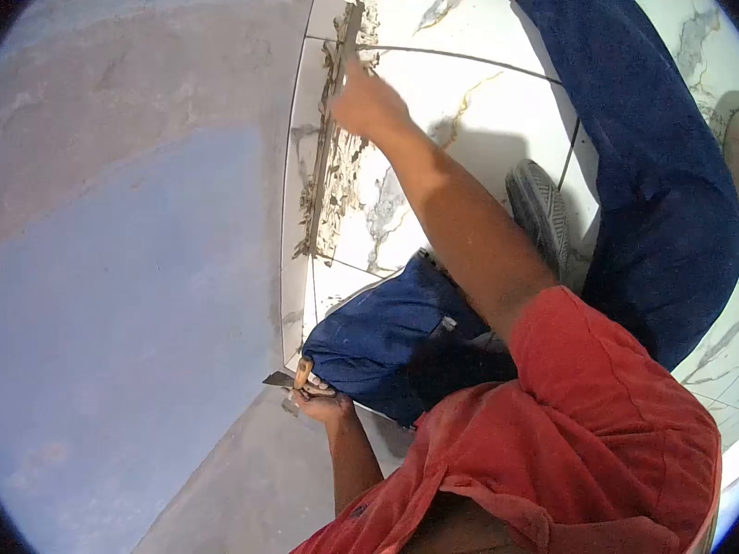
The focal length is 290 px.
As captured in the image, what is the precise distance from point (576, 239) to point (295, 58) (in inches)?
17.62

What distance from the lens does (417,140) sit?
0.265m

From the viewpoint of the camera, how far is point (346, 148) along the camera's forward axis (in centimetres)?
42.1

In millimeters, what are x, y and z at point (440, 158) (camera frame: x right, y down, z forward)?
(71, -118, 262)

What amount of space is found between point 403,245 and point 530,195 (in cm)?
25.4

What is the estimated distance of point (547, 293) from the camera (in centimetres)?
20.8

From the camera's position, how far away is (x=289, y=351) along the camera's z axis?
746 millimetres

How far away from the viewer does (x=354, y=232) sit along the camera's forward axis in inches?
19.95

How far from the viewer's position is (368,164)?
1.383 ft

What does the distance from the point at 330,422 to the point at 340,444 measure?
45 mm

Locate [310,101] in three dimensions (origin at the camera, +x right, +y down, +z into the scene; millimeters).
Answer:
(-83, -243, 334)

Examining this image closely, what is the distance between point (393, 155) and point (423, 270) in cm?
21.4

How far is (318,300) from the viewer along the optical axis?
66.4cm

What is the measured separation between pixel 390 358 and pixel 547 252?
0.982 feet

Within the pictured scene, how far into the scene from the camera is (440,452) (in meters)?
0.222

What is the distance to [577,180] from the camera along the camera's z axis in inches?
11.36

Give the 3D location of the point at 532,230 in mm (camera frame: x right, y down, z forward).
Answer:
(175, -49, 268)
